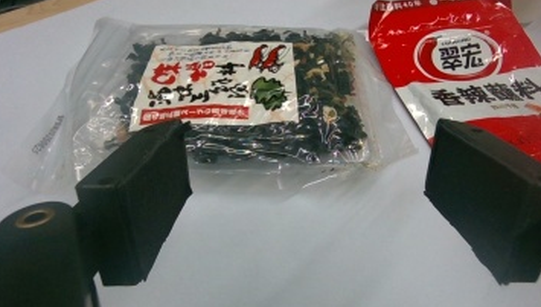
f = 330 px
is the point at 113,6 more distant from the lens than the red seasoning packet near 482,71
yes

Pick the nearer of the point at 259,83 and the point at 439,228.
point at 439,228

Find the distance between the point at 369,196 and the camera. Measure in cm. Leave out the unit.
22.4

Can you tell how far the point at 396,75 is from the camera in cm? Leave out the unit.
29.6

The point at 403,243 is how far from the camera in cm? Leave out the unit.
20.3

